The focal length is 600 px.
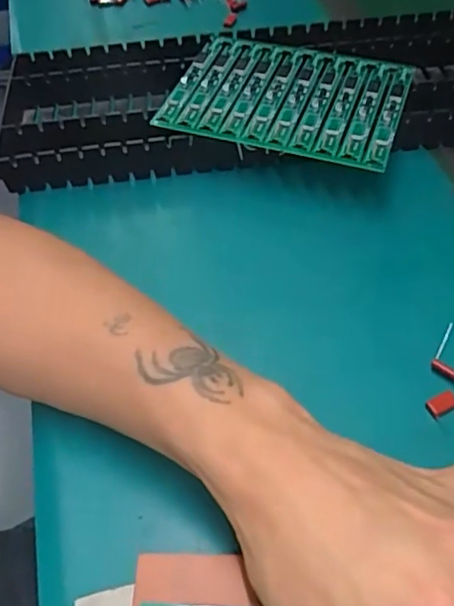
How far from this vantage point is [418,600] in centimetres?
21.1

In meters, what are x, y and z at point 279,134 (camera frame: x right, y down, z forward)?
(0.036, -0.116, 0.404)

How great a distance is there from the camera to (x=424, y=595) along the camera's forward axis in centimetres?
21.2

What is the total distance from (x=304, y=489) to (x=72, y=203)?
281 mm

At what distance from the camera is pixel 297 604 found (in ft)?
0.745

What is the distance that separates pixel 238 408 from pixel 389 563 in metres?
0.082

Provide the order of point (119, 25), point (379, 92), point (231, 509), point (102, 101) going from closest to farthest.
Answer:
point (231, 509)
point (379, 92)
point (102, 101)
point (119, 25)

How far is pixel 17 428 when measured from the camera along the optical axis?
1.064m

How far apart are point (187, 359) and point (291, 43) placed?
320 mm

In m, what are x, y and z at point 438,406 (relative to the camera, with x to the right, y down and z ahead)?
(0.112, 0.055, 0.320)

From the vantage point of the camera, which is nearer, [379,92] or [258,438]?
[258,438]

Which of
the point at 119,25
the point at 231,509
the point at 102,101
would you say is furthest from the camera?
the point at 119,25

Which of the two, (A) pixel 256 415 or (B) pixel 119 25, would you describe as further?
(B) pixel 119 25

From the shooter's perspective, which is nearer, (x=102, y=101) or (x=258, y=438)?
(x=258, y=438)

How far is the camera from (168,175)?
0.437 m

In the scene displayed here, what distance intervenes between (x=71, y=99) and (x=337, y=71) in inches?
8.44

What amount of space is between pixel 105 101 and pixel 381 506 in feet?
1.270

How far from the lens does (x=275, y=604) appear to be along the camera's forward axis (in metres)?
0.233

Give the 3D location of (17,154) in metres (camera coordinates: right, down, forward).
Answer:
(-0.146, -0.104, 0.411)

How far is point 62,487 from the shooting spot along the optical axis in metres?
0.314

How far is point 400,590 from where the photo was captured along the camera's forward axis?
21.3 centimetres

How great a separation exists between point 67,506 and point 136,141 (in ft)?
0.789

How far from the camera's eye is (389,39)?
18.72 inches
